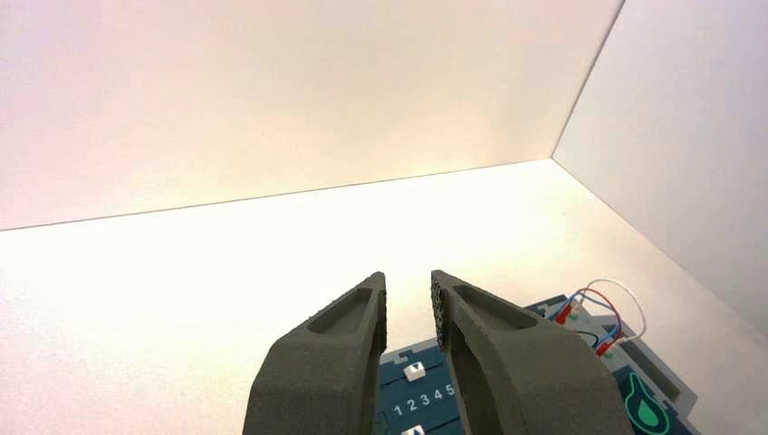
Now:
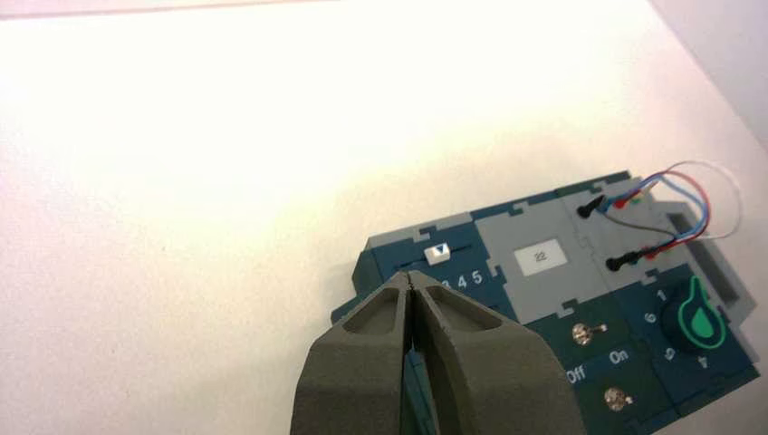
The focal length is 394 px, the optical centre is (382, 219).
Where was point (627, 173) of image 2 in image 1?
[563, 296]
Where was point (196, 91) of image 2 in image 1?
[218, 263]
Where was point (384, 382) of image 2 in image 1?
on the gripper
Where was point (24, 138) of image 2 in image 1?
[77, 308]
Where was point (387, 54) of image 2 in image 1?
[367, 225]
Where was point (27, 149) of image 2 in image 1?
[79, 316]
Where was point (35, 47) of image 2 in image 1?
[98, 240]
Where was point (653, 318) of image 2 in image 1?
hidden
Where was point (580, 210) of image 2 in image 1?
hidden
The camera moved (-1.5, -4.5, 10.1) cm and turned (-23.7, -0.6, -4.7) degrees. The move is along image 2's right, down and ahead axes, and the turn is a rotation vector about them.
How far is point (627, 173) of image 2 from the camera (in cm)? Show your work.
Match in image 1: (563, 296)
Lens distortion: small
With the camera's turn undone = (563, 296) rotated by (23.7, 0.6, 4.7) degrees = (568, 146)
Shift in x = 568 - 627 = -59 px
Pixels from centre = 568 - 382 = 186 px
Depth = (focal length · move right - pixels from centre · move ahead) / shift = (394 · (-1.5) - 186 · 10.1) / (-59) = (-591 - 1878.6) / (-59) = -2469.6 / (-59) = 41.9 cm
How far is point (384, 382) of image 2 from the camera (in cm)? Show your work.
Match in image 1: it moves with the camera, so can't triangulate
Depth by eye ≈ 7.0 cm
